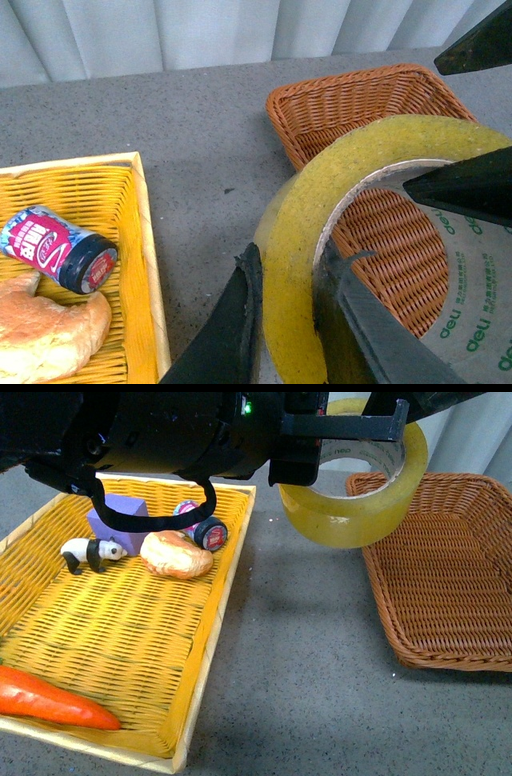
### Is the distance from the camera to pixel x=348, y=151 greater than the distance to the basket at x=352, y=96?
no

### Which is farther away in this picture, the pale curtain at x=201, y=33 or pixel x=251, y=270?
The pale curtain at x=201, y=33 is further.

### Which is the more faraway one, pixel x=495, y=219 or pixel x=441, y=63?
I think pixel x=441, y=63.

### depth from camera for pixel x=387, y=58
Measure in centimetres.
The camera is 55.4cm from pixel x=387, y=58.

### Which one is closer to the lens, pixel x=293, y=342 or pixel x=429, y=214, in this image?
Pretty sure it's pixel x=293, y=342.

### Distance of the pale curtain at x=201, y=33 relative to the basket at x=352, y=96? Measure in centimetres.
Roughly 22.2cm in a straight line.

